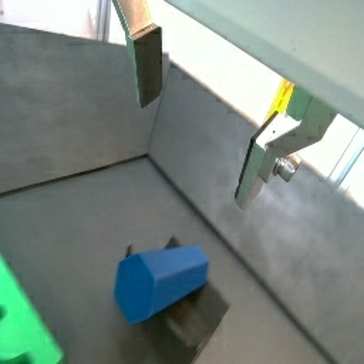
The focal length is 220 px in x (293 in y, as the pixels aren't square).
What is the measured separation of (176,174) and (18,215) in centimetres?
31.0

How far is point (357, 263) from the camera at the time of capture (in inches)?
15.24

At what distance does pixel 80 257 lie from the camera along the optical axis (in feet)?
1.091

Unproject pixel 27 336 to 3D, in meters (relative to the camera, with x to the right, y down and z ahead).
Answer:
(-0.140, 0.107, 0.207)

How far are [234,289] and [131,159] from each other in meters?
0.316

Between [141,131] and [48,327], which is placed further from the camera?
[141,131]

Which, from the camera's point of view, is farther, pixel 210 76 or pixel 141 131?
pixel 210 76

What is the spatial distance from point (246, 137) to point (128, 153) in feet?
0.900

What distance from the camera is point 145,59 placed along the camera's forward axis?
145mm

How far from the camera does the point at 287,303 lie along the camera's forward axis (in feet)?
1.293

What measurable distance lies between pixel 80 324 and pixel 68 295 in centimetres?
3.6

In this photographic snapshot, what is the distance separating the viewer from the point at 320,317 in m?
0.377

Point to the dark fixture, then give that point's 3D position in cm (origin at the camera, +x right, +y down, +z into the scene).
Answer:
(195, 318), at (2.6, 14.8, 32.3)

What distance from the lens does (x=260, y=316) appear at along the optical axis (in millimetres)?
374

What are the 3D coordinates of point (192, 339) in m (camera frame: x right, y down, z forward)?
(0.020, 0.159, 0.303)

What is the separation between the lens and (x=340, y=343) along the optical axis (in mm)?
361

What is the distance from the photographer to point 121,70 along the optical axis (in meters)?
0.520

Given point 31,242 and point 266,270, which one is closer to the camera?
point 31,242
